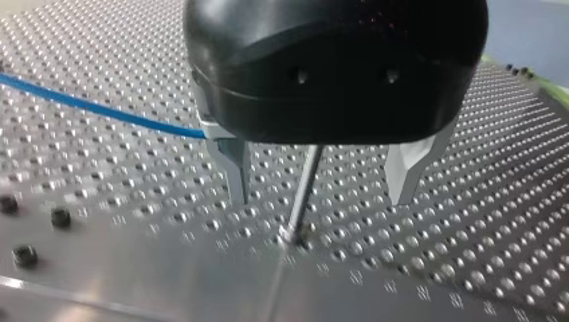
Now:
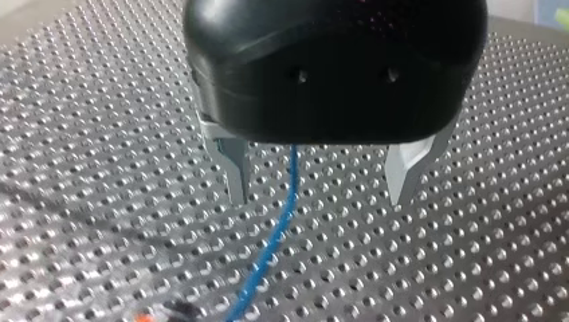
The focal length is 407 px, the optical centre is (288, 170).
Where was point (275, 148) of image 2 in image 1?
hidden
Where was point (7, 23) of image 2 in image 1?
out of view
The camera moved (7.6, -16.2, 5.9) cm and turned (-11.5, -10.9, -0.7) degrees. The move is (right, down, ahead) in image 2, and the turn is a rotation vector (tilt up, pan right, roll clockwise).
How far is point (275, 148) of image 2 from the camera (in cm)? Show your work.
In image 1: hidden, so can't triangulate
Depth ≈ 36.4 cm
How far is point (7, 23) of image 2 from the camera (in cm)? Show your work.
In image 1: out of view, so can't triangulate
Depth ≈ 46.8 cm
